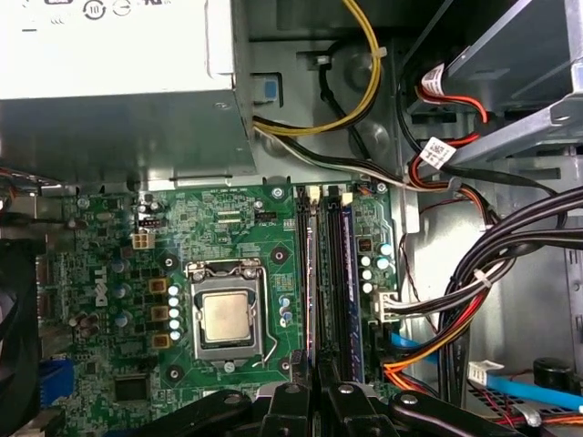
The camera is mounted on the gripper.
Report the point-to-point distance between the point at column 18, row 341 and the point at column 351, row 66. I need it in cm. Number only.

27.0

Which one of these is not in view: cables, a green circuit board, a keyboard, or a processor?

Keyboard

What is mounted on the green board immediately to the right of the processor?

Memory slots with memory sticks

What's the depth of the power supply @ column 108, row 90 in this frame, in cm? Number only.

10.8

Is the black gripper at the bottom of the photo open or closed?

The gripper is closed.

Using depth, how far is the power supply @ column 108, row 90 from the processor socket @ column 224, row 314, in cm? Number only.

16.6

